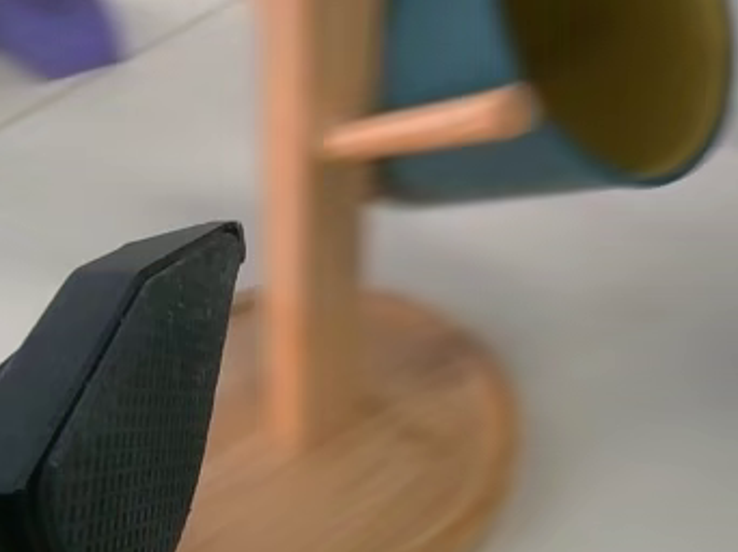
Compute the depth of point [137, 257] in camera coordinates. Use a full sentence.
From where the picture was taken, point [137, 257] is about 8.6 cm away.
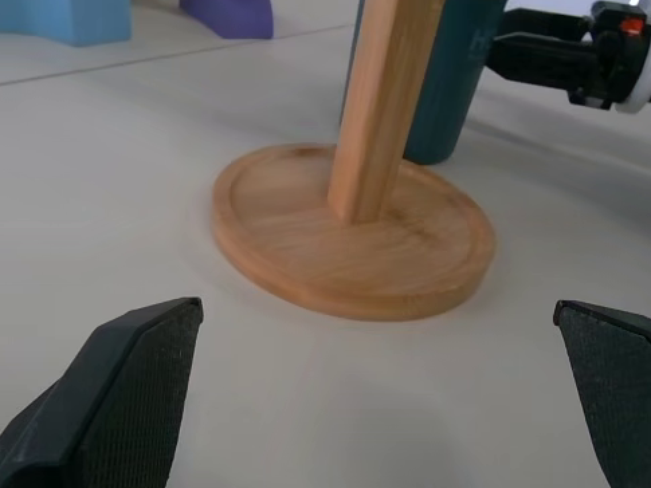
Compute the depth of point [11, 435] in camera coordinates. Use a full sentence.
From where the picture was taken, point [11, 435] is about 6.1 cm away.
